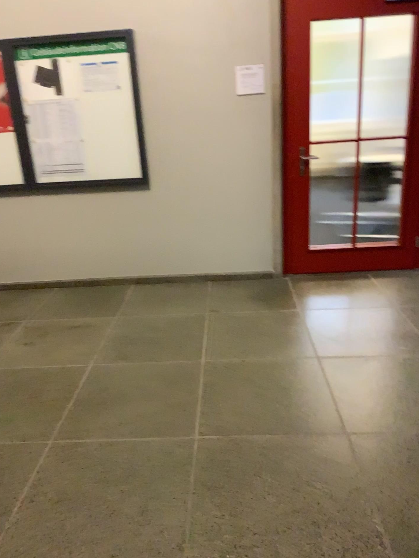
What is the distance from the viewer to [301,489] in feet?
5.91

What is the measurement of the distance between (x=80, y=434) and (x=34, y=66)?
2815 millimetres

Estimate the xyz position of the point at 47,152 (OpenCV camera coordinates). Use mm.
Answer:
(-1307, -1024, 3773)

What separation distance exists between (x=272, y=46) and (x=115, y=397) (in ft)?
9.10

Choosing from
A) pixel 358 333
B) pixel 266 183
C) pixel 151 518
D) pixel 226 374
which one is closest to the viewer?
pixel 151 518

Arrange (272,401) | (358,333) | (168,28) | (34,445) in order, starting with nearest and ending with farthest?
(34,445) → (272,401) → (358,333) → (168,28)

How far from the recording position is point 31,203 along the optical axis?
12.9ft

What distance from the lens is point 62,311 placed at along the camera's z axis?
360 cm

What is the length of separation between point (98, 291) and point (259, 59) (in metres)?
2.24

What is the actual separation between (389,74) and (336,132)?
562 millimetres

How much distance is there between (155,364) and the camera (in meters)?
2.77

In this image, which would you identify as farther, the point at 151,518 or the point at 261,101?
the point at 261,101

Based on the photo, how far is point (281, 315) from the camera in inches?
130

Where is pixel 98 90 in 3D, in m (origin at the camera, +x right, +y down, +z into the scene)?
(-0.86, -1.46, 3.61)

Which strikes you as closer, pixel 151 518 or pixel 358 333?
pixel 151 518

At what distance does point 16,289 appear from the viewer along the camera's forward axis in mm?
4132

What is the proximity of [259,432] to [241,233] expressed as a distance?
7.01ft

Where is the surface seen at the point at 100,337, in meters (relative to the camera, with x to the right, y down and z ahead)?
(-0.73, 0.39, 3.14)

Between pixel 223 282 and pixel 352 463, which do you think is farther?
pixel 223 282

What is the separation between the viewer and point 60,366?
9.25ft

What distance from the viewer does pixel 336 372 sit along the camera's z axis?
2.57 meters

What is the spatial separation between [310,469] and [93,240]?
2770mm

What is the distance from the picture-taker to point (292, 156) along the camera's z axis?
3.79 meters
